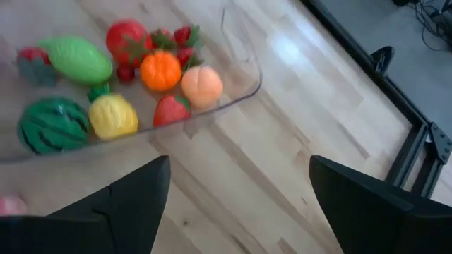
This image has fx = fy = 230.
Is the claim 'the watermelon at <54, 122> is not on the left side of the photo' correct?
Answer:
no
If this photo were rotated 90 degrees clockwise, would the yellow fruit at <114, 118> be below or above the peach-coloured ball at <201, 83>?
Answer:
above
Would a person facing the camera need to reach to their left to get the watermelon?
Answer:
no
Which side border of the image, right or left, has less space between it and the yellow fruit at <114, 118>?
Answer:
left
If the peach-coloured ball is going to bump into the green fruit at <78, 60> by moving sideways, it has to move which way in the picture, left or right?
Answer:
left
